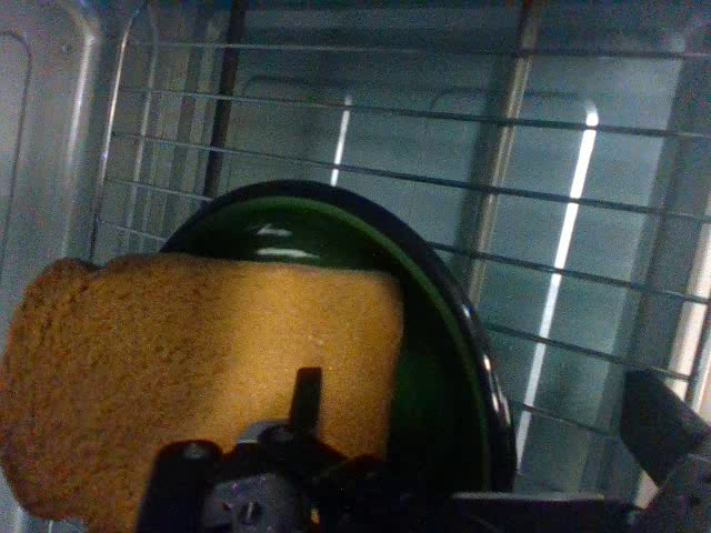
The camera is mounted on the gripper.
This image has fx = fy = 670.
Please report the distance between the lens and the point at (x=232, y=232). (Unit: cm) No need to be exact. Roughly 24 cm.
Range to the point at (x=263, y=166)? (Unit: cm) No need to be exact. Maybe 35 cm.
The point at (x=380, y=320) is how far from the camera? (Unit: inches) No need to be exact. 9 in.
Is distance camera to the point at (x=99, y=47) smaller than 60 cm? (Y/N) Y.
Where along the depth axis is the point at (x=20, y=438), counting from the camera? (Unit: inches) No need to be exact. I'd say 9 in.
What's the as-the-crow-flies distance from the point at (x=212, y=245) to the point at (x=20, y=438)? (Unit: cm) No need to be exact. Best guess: 9 cm.
